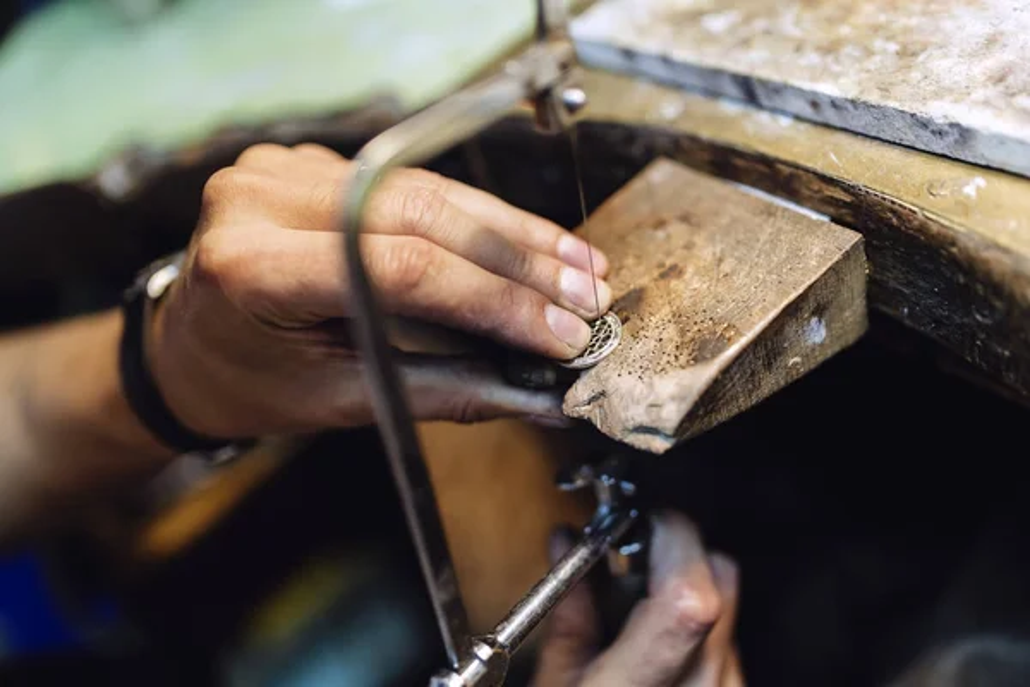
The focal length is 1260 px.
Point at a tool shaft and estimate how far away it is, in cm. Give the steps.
Position in the image: (562, 577)
Endpoints: (500, 644), (627, 510)
Apparent size = √((627 − 500)² + (644 − 510)²) = 185 px
Physical size ≈ 5.1 cm
Distance from the camera = focal length × physical size / apparent size = 1260 × 5.1 / 185 = 34.7 cm
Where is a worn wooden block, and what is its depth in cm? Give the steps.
Position in the image: (713, 304)
Endpoints: (569, 414), (819, 218)
Apparent size = √((819 − 569)² + (414 − 218)²) = 318 px
Physical size ≈ 8.8 cm
Distance from the camera = focal length × physical size / apparent size = 1260 × 8.8 / 318 = 34.9 cm
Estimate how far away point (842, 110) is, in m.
0.373
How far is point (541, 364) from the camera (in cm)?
35.0
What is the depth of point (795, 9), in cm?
41.9
